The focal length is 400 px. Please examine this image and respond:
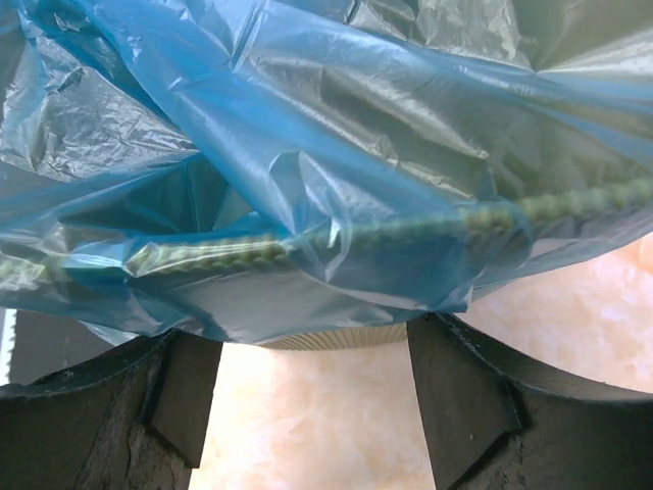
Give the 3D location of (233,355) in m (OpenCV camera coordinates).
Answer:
(-0.082, 0.094, 0.349)

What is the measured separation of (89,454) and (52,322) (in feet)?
1.244

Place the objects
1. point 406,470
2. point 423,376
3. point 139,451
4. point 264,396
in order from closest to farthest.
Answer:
1. point 139,451
2. point 423,376
3. point 406,470
4. point 264,396

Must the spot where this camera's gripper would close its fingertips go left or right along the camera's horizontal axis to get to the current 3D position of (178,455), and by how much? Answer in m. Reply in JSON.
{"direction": "left", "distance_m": 0.033}

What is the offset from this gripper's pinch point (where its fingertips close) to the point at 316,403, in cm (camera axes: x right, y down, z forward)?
(-0.4, 10.8, 18.1)

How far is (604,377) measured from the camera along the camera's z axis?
0.315 m

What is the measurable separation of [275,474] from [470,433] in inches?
10.91

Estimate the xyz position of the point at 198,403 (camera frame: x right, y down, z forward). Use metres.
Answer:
(-0.036, 0.044, 0.113)

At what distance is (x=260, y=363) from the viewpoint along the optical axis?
0.345m

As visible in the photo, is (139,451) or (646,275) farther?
(646,275)

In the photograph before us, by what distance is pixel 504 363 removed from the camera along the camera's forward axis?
84 millimetres

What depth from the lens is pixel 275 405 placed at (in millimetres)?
332

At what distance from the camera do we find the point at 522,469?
0.066 m

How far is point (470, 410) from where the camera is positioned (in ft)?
0.283

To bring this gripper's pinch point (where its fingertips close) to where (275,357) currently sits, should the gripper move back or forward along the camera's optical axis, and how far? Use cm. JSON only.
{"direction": "forward", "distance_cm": 19.6}

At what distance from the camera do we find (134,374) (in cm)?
7.7

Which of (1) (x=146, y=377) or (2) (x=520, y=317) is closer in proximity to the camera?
(1) (x=146, y=377)

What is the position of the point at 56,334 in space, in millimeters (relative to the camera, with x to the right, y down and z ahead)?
(-249, 79, 364)

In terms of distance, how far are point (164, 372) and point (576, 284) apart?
1.167ft

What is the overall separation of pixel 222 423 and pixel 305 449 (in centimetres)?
7.2

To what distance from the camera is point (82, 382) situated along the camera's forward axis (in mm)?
71

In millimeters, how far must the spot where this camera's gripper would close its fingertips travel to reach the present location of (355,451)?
219

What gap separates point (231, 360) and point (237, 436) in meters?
0.061

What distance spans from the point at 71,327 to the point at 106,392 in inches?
14.29

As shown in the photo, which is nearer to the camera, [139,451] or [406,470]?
[139,451]

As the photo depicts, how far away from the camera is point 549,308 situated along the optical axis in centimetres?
33.7

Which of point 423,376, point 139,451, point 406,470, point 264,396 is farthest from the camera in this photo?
point 264,396
